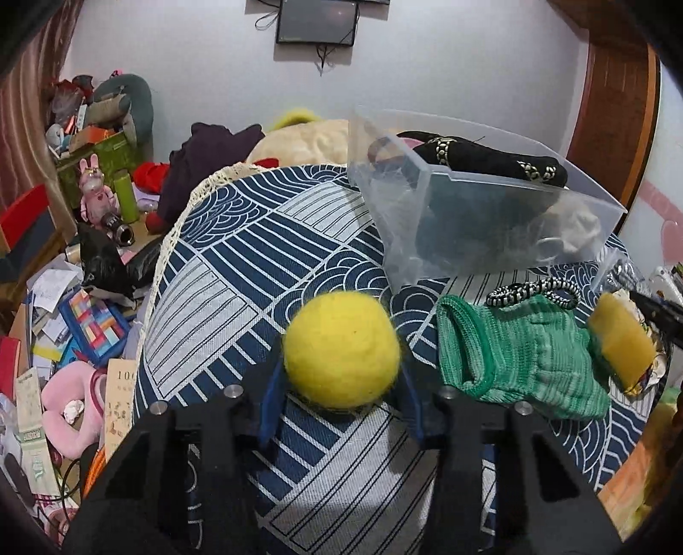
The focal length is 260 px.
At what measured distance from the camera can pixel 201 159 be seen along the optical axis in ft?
1.70

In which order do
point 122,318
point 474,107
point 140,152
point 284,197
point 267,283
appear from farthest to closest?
point 474,107 > point 140,152 > point 122,318 > point 284,197 > point 267,283

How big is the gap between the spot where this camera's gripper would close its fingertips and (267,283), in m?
0.06

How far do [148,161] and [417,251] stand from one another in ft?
5.78

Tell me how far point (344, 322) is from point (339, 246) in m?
0.10

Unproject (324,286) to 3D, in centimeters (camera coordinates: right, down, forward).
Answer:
(-1.0, 0.6, 15.4)

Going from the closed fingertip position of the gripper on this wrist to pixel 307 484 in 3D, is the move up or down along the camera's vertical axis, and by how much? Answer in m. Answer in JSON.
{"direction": "down", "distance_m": 0.047}

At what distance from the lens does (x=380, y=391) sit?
9.2cm

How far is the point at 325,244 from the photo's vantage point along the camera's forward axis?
0.18 metres

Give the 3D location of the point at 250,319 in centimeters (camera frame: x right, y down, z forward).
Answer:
(-5.0, 2.3, 13.7)

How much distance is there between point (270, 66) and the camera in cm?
102.7

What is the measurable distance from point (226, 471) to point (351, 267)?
13.6 centimetres

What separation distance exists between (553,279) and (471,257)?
0.05 metres

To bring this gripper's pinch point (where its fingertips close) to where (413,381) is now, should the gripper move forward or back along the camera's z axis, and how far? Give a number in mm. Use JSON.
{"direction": "back", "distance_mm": 44}

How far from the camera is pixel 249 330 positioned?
13.1 cm

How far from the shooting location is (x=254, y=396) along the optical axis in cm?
7.7

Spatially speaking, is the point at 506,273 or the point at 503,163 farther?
the point at 506,273

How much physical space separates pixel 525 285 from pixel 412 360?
0.262 feet

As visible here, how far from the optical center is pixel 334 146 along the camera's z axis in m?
0.60

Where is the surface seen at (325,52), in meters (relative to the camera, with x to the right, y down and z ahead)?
(-0.086, -1.190, 1.014)

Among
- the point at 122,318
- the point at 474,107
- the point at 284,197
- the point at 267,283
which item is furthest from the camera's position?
the point at 474,107

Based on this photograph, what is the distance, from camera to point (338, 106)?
1.25 meters

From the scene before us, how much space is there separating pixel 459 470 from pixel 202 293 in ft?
0.51

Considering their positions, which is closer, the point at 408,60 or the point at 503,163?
the point at 503,163

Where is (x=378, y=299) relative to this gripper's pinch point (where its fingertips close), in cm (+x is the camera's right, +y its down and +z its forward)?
(2.1, -2.2, 1.7)

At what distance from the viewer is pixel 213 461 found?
4.8 centimetres

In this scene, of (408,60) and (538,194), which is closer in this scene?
(538,194)
